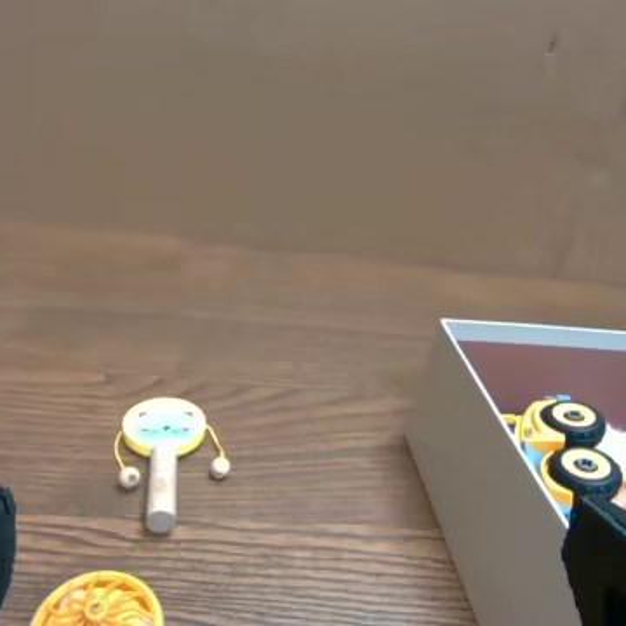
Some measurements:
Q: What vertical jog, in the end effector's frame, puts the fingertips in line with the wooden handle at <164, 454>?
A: 138 mm down
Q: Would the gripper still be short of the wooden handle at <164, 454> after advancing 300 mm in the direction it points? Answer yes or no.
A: no
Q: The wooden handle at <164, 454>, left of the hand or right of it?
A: left
